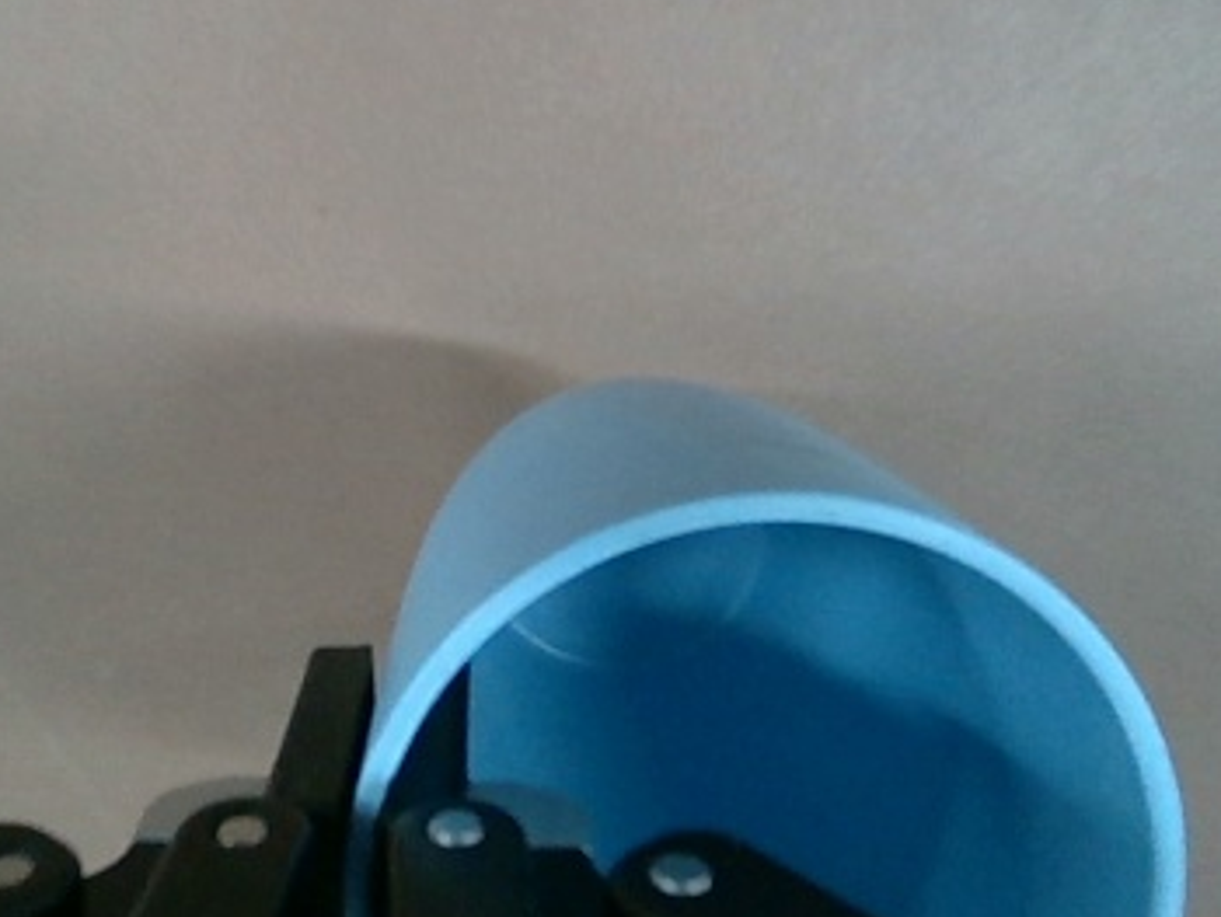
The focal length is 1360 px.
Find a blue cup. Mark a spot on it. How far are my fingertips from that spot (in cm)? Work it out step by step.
Where the fingertips would meet: at (383, 784), depth: about 16.4 cm
Blue cup: at (716, 625), depth: about 23.4 cm
Forward = object depth - fingertip depth = 23.4 - 16.4 = 7.0 cm
Right of the fingertips: about 5.3 cm
Down from the fingertips: about -0.1 cm
Distance = sqrt(forward^2 + right^2 + down^2) = sqrt(7.0^2 + 5.3^2 + (-0.1)^2) = 8.8 cm
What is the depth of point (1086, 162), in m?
0.258
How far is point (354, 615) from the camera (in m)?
0.259
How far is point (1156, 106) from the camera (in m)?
0.258
